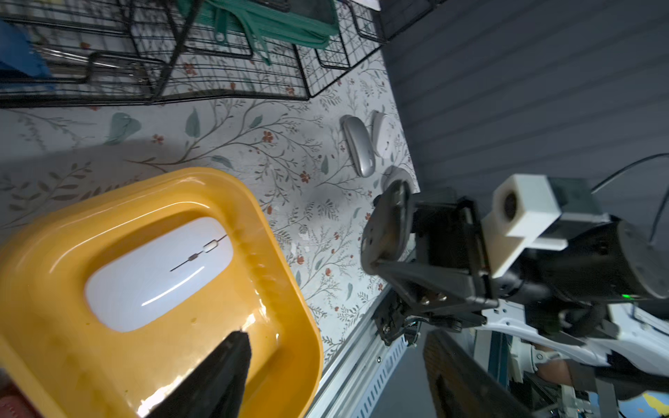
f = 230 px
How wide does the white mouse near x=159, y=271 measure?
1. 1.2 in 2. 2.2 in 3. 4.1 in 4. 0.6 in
2

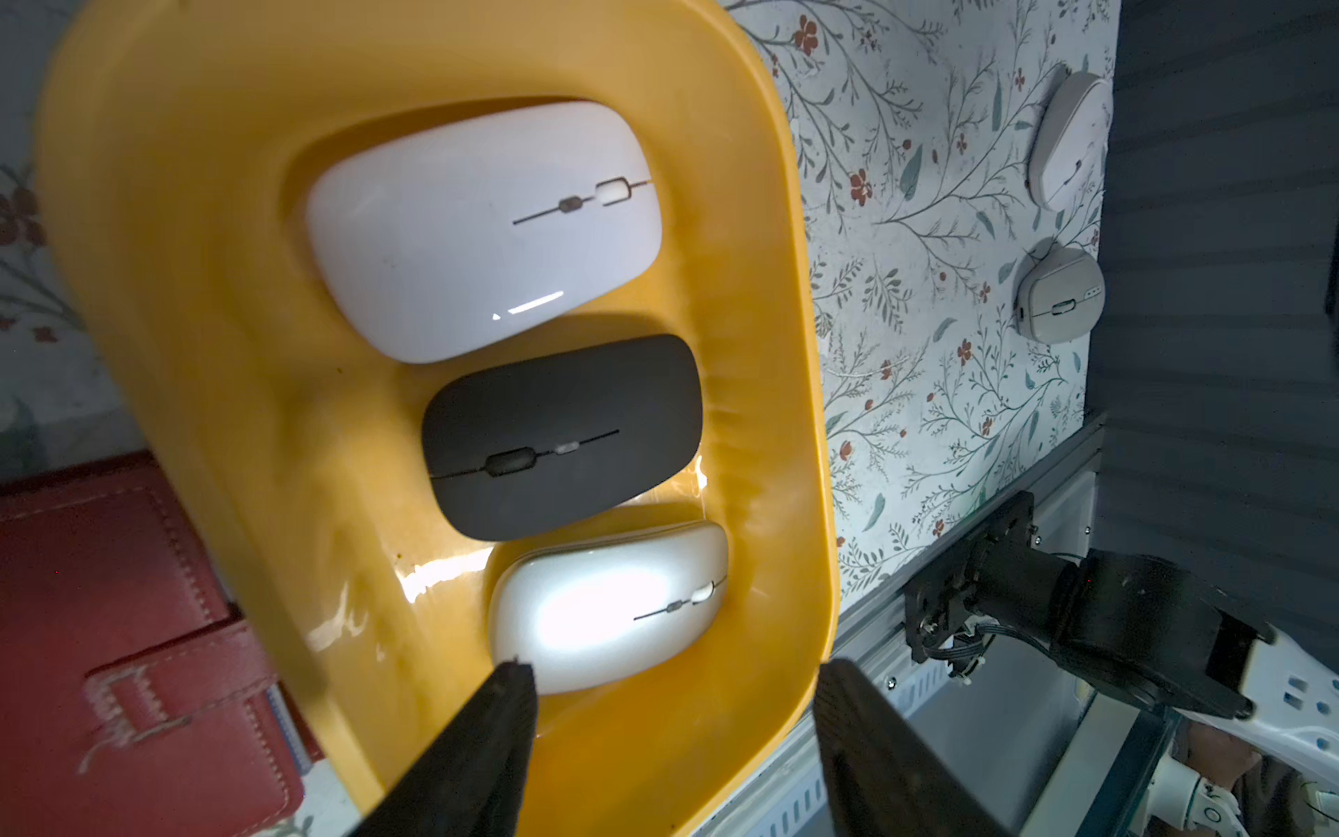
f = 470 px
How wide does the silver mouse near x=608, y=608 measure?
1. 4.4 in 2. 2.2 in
2

